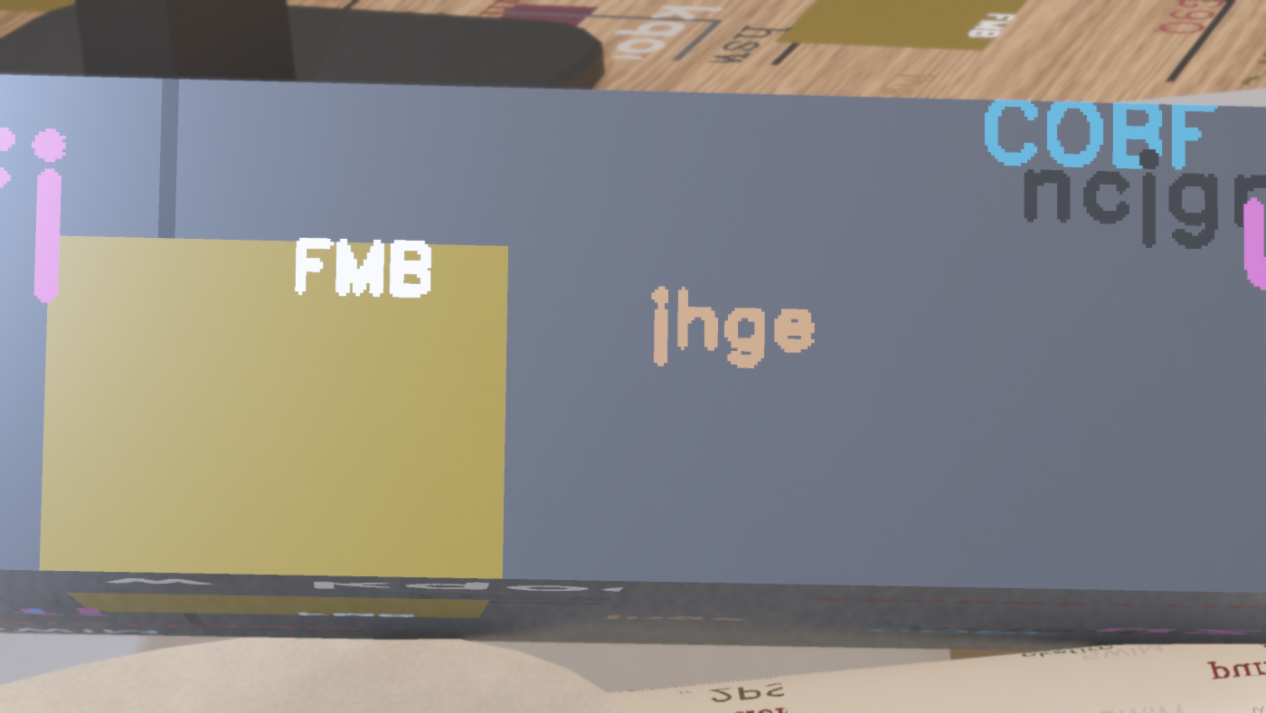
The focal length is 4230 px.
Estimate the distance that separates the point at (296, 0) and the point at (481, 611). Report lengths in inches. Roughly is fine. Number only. 25
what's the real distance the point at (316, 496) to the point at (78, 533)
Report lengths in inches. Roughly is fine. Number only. 1
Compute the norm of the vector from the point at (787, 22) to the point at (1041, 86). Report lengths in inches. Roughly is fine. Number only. 4
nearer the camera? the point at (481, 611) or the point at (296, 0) point at (481, 611)
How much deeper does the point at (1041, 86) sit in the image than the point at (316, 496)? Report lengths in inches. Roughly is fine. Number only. 23
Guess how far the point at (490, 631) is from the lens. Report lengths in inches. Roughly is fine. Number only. 24
